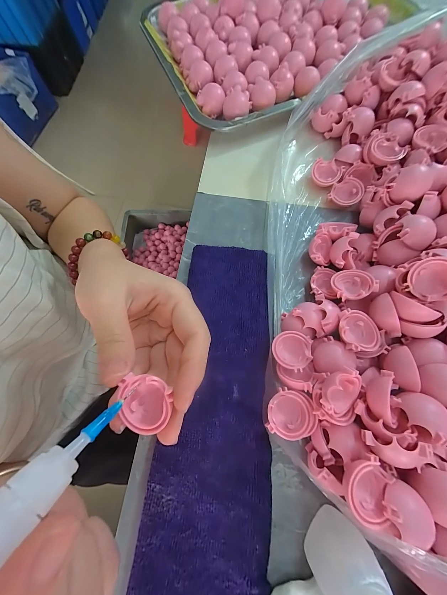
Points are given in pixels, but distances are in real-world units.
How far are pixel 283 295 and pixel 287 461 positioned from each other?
0.129 m

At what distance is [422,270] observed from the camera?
152 millimetres

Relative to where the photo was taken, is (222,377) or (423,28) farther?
(423,28)

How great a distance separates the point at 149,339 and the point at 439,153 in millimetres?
298

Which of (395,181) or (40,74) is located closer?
(395,181)

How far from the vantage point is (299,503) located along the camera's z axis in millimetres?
152

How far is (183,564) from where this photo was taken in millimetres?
138

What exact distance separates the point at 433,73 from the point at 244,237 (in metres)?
0.231

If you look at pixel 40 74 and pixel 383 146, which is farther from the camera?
pixel 40 74

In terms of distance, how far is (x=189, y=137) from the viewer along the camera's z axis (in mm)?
1204

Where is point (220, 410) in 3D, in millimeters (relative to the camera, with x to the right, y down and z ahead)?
(-2, 84, 163)

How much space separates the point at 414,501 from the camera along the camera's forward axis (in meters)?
0.118

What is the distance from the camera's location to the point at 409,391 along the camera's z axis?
141 mm

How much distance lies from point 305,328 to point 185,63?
0.343m

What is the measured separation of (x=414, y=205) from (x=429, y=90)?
0.132 meters

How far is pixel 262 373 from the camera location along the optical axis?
0.553 ft

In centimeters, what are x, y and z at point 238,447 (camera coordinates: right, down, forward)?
(1.1, 10.6, 15.4)

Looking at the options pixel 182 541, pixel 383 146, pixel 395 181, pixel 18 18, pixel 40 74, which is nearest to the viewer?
pixel 182 541

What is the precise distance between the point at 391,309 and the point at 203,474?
6.92 inches

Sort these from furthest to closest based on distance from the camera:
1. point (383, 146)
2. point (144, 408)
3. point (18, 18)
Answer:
1. point (18, 18)
2. point (383, 146)
3. point (144, 408)

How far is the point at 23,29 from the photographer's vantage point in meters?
1.045

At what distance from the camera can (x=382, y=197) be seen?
18.8 centimetres

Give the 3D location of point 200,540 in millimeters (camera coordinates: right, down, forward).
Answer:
(-15, 157, 142)
